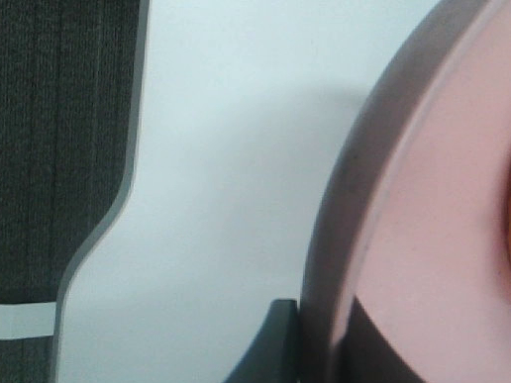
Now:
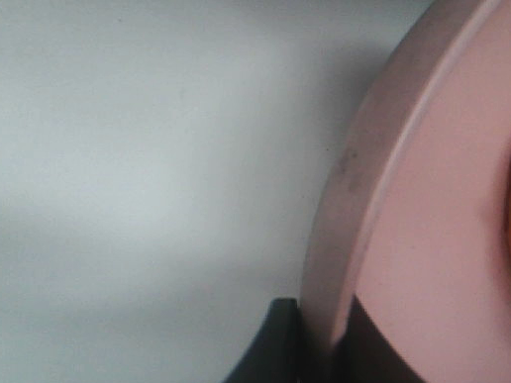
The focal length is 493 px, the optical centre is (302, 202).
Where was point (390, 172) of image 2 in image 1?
moved
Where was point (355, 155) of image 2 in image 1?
moved
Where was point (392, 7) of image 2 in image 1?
out of view
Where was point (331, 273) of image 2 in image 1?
moved
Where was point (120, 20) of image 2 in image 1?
out of view
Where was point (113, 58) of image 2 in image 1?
out of view
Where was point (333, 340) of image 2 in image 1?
on the gripper
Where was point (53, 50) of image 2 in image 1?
out of view
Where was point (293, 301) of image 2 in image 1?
on the gripper
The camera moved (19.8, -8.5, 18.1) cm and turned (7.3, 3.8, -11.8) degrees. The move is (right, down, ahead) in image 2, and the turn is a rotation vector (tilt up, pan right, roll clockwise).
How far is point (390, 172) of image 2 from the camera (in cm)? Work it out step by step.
Match in image 1: it moved, so can't triangulate
Estimated depth: about 8.3 cm
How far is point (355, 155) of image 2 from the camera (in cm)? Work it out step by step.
Match in image 1: it moved, so can't triangulate
Estimated depth: about 9.5 cm
